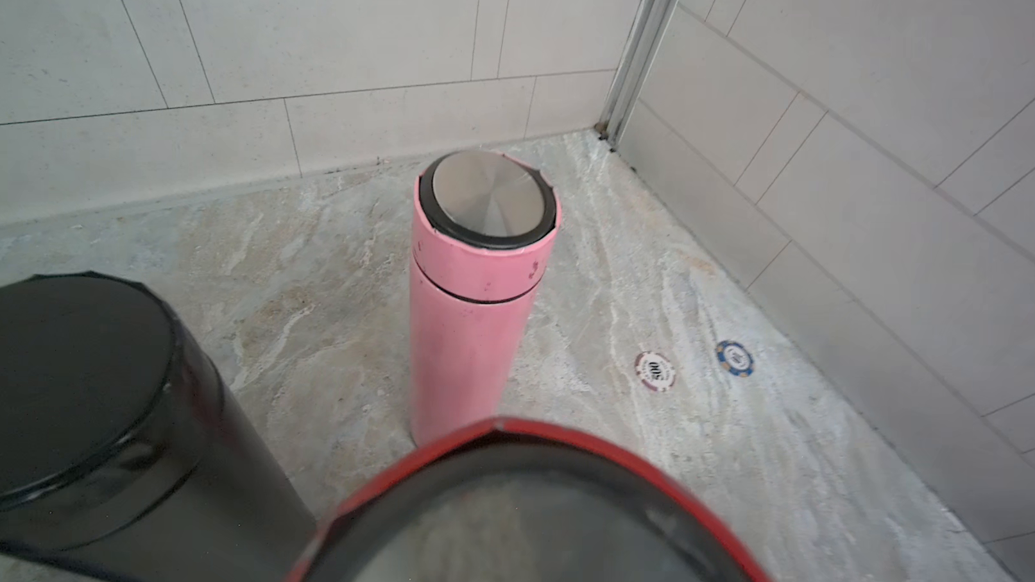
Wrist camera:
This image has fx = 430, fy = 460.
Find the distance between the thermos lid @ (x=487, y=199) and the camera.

Estimated at 17.8 cm.

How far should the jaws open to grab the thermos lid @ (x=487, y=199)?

5.7 cm or so.

